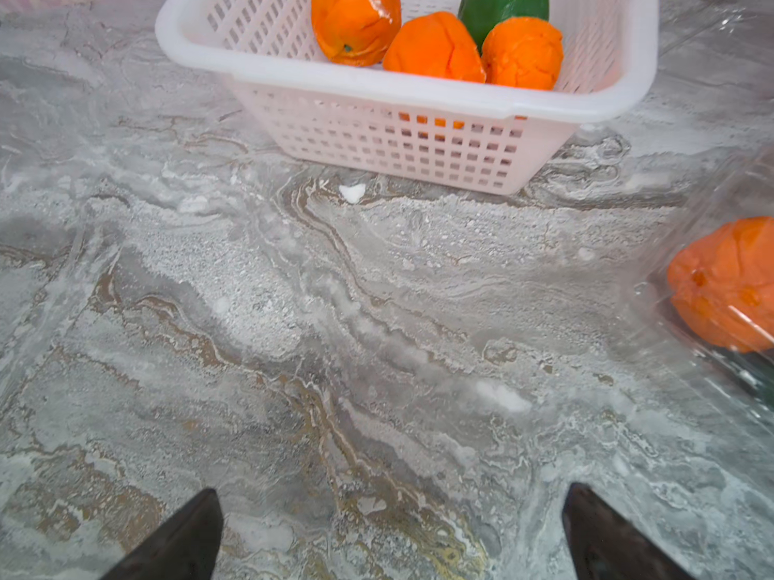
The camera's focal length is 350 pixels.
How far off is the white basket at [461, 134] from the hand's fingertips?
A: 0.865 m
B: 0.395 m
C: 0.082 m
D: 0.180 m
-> D
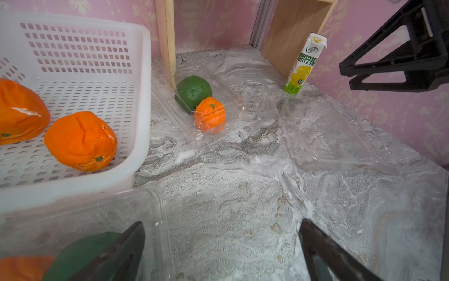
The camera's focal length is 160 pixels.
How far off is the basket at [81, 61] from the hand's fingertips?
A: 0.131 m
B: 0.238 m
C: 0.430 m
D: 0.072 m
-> C
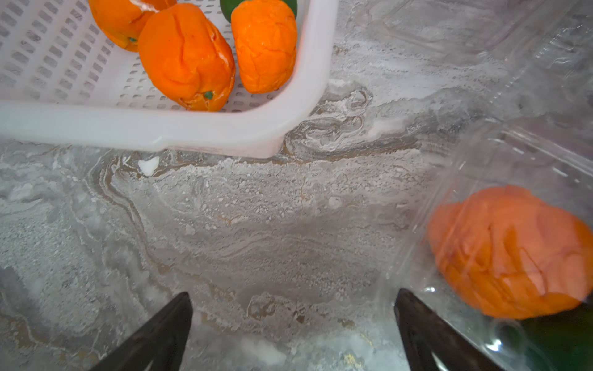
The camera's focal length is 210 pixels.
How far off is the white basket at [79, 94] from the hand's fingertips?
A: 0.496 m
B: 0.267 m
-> B
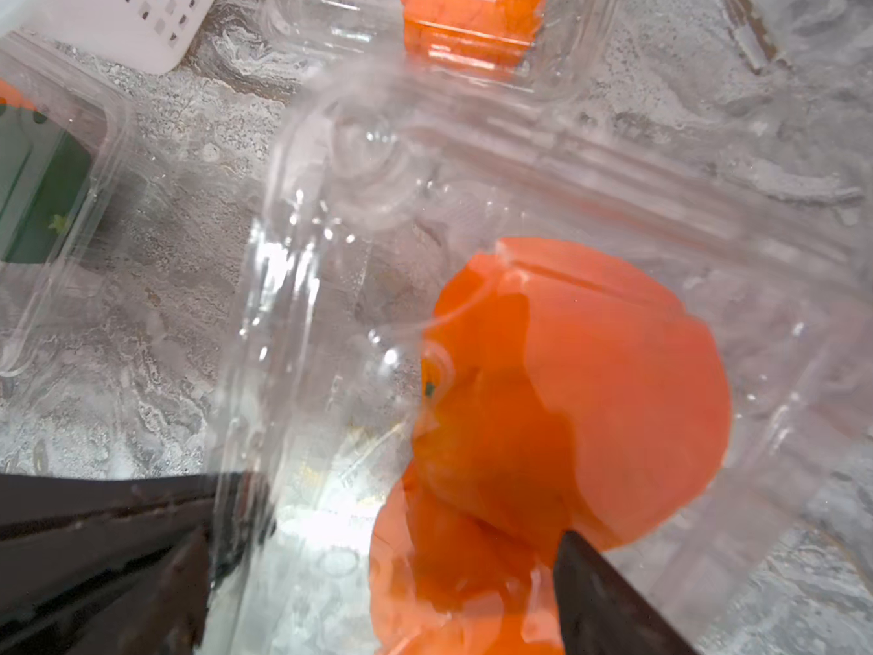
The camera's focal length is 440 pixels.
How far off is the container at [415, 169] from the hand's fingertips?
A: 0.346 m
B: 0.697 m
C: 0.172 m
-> C
